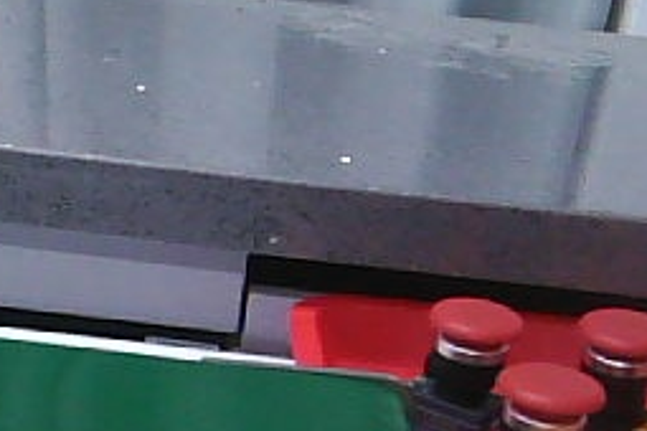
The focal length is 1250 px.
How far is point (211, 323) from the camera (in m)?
0.650
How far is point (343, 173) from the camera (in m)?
0.613
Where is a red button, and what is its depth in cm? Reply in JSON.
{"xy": [465, 320], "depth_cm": 49.9}
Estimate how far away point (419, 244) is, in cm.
60.1
